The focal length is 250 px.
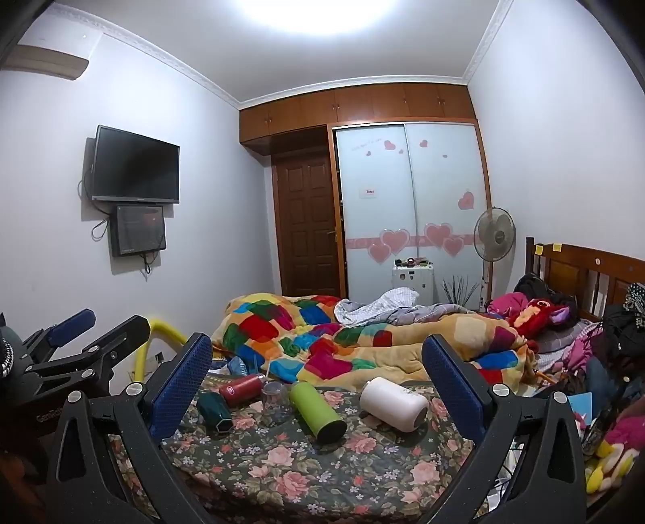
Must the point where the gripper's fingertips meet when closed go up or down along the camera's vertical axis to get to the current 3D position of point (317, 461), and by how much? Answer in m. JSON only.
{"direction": "down", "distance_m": 0.336}

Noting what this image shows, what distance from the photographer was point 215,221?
215.8 cm

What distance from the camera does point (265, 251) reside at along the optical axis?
3196 millimetres

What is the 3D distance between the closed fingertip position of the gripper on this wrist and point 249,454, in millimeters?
455

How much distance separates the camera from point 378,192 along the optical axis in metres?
2.297

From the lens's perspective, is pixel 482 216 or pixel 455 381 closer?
pixel 455 381

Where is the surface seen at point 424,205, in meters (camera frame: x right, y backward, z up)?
(1.055, -2.188, 0.585)

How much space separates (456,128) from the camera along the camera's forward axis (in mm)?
1944

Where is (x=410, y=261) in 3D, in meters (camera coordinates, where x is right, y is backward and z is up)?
(0.854, -2.098, 0.046)

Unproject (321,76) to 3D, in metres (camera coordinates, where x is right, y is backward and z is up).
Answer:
(0.075, -2.008, 1.941)

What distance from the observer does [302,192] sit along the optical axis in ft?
10.192

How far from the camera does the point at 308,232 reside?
3170 mm

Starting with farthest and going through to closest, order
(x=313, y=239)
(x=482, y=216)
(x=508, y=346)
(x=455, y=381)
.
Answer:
(x=313, y=239) → (x=482, y=216) → (x=508, y=346) → (x=455, y=381)

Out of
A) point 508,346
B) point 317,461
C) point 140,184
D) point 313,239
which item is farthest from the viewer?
point 313,239

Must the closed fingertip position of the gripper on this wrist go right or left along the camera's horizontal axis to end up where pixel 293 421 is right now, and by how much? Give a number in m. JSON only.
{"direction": "left", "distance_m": 0.050}

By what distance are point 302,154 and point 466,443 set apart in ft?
10.780

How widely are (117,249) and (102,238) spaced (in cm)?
12.1

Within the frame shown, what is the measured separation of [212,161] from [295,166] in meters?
1.287

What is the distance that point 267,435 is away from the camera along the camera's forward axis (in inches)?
17.59

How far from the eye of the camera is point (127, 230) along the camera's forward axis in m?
1.132

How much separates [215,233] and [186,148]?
2.733 feet

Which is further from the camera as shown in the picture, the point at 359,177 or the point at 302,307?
the point at 359,177

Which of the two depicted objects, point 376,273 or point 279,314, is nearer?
point 279,314

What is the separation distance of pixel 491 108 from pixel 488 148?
433 millimetres

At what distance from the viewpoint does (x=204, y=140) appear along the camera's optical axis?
75.88 inches

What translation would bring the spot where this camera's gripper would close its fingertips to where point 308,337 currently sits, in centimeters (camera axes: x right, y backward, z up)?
(-2.9, -99.9, -29.1)

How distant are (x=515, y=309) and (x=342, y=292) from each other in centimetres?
168.4
